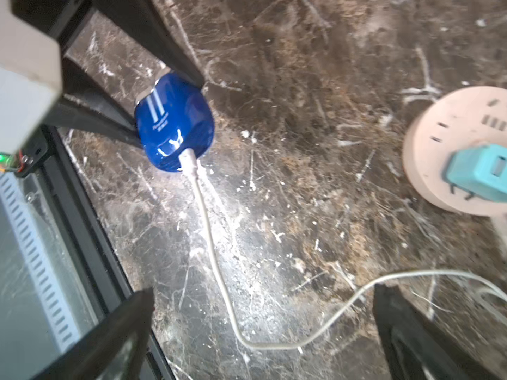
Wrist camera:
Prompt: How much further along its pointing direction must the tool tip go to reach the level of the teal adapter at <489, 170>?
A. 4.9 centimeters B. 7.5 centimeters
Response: B.

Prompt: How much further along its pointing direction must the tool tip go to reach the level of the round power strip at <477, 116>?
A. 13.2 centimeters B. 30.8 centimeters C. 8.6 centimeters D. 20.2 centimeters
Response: A.

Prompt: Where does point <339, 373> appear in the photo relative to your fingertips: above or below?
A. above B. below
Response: B.

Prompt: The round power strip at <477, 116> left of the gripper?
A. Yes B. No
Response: B.

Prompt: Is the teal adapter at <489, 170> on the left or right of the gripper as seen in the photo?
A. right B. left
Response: A.

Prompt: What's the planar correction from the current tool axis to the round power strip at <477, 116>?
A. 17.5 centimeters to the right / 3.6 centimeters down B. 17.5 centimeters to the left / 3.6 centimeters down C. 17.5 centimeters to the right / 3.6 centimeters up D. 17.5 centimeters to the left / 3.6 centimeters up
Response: C.

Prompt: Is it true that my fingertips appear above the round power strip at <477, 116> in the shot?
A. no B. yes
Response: A.

